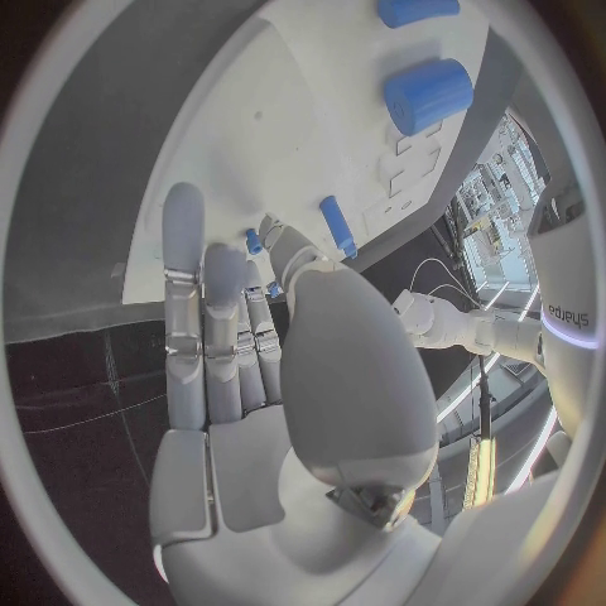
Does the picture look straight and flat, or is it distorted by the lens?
Distorted, with a strong fisheye curve

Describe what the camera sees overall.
A grey robotic hand with jointed fingers reaches over a pale board or tabletop holding several blue cylindrical pieces of different sizes. Part of a white robot body and another robotic hand are visible on the right. The background is an indoor space with a dark floor and bright strip lights.

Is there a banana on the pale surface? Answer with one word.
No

Please determine whether the surface at (303,166) is closer to the camera than the surface at (179,162).
no

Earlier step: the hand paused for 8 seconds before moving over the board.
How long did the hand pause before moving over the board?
8 seconds

Hey, which is nearer the camera, the surface at (211,215) or the blue peg at (337,224)?
The surface at (211,215) is nearer.

